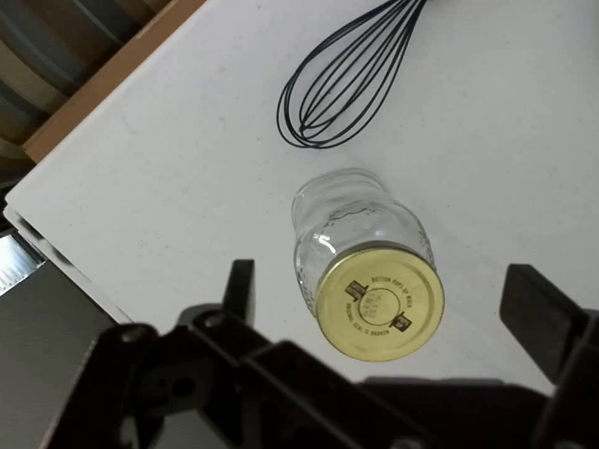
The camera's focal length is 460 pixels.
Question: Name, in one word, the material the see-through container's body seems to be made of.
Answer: Glass

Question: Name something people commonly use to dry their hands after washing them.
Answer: A towel

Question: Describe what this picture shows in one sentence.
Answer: A clear jar with a gold lid sits on a white surface near a black whisk, with dark gripper parts in the foreground.

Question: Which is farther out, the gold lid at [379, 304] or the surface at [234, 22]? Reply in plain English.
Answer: My answer is the surface at [234, 22].

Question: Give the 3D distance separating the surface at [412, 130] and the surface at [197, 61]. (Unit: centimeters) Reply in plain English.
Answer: About 18.5 centimeters.

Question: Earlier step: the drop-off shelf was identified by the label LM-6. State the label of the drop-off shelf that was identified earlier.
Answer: The drop-off shelf's label is LM-6.

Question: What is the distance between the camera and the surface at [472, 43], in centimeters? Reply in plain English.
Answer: It's about 36.4 centimeters away.

